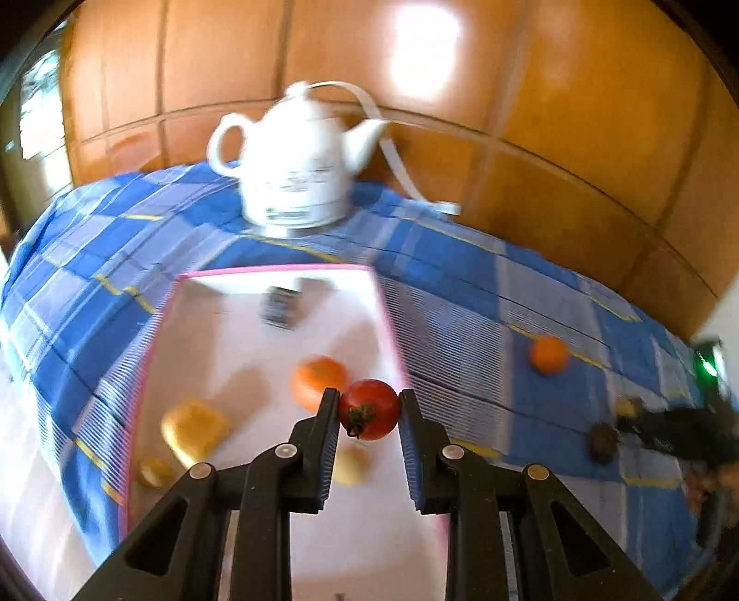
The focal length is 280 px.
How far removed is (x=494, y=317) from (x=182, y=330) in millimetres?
321

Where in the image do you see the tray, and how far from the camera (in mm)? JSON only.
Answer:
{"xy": [277, 273], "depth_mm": 255}

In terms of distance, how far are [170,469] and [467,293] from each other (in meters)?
0.332

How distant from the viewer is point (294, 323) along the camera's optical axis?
0.245m

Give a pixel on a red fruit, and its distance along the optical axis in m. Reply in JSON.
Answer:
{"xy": [370, 409], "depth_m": 0.106}

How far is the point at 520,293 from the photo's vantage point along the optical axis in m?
0.342

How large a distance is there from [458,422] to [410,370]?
0.059m

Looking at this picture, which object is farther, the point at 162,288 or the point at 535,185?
the point at 535,185

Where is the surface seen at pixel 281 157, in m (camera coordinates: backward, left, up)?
(-0.273, 0.097, 0.188)

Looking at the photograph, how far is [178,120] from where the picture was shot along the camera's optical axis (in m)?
0.442

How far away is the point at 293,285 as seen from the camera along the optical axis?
0.267 metres

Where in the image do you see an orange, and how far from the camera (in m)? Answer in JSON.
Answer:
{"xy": [319, 379], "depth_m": 0.174}

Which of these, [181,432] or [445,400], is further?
[445,400]

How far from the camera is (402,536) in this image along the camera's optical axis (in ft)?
0.457

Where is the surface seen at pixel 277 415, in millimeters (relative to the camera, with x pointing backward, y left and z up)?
(-186, 63, -65)

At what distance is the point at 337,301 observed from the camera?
0.883 feet

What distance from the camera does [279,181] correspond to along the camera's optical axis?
28.9 cm

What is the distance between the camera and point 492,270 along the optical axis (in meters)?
0.364

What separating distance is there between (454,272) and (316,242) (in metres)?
0.177

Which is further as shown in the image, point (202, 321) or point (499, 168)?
point (499, 168)
